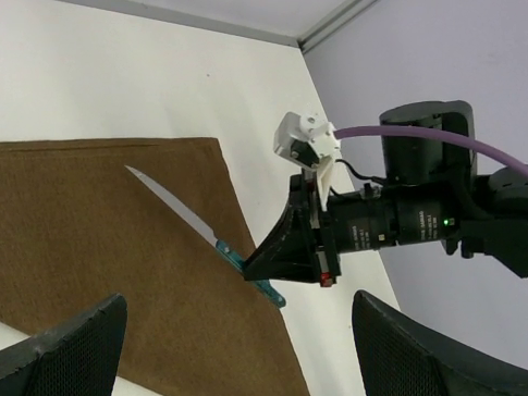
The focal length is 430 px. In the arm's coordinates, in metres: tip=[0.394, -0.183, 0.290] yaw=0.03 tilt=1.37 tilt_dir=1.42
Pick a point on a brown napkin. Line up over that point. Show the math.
Brown napkin: at (23, 230)
Spot straight below the gripper: (11, 375)
Gap right in the image ~ -0.016 m, after correcting for the viewing angle (in raw pixels, the point is right of the landing spot)
Gap up in the image ~ 0.126 m
Image right, in the arm's axes = (cos(yaw), sin(yaw)) = (cos(0.03), sin(0.03)) = (1.000, 0.030)
Image up, in the arm's axes = (-sin(yaw), cos(yaw)) = (-0.030, 1.000)
Move = gap right * image right + gap up * image up = -0.016 * (1.000, 0.030) + 0.126 * (-0.030, 1.000) = (-0.020, 0.126) m
New position = tip + move = (0.394, -0.183) + (-0.020, 0.126) = (0.374, -0.057) m
Length of the move = sqrt((-0.020)**2 + 0.126**2) = 0.128 m
Lined up before moving (within 0.02 m)? 0.128 >= 0.02, so no
